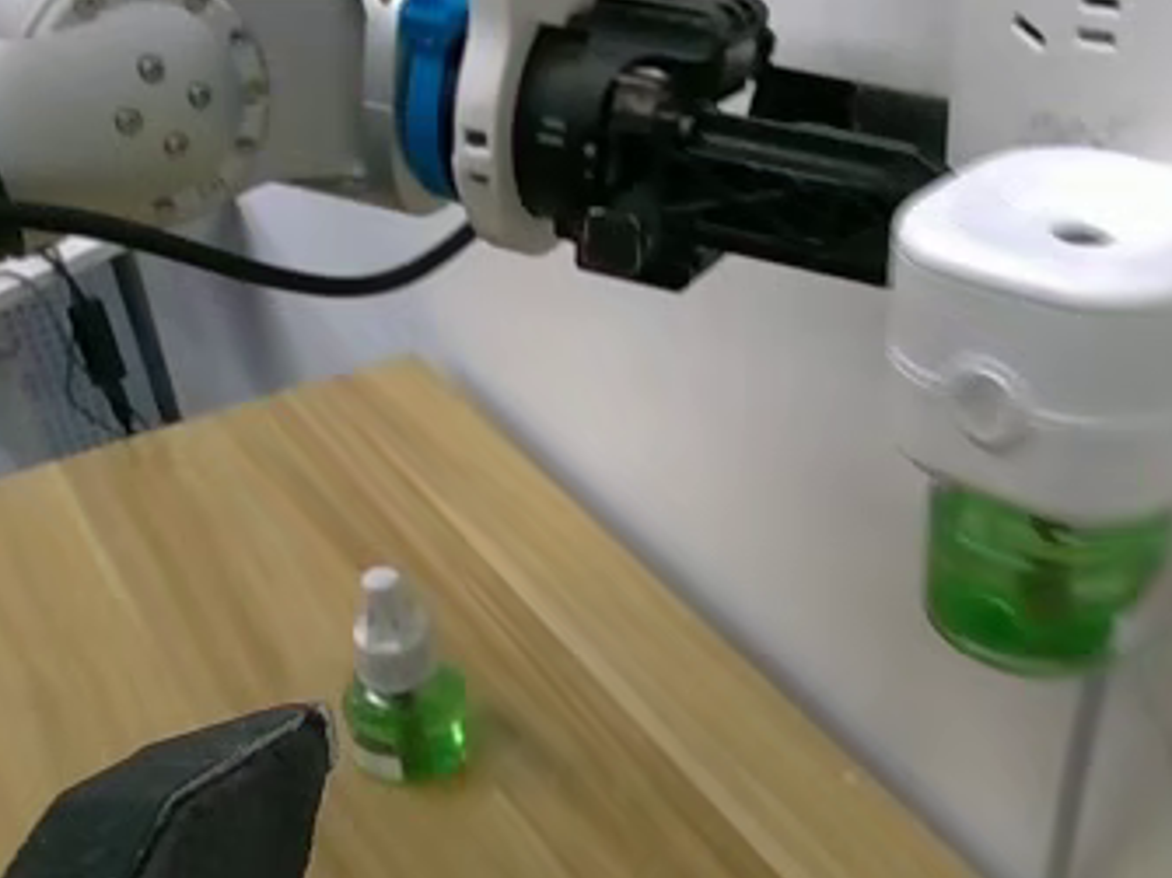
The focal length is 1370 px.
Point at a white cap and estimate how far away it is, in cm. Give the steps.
Location: (397, 652)
Opposite edges: (395, 571), (395, 694)
Apparent size = 694 - 571 = 123 px
Actual size: about 4.5 cm
Depth = focal length * actual size / apparent size = 1370 * 4.5 / 123 = 50.1 cm
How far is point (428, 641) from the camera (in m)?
0.50
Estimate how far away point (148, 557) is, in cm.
62.6
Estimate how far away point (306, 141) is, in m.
0.30
